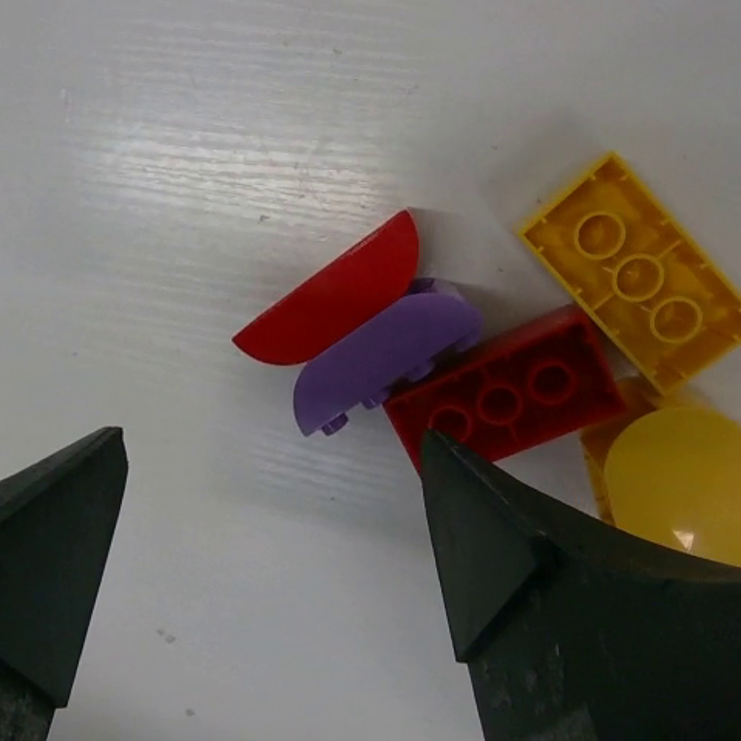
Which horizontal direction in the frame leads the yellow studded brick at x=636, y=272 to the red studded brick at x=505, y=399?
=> left
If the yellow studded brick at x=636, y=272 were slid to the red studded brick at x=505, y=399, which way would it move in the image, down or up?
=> down
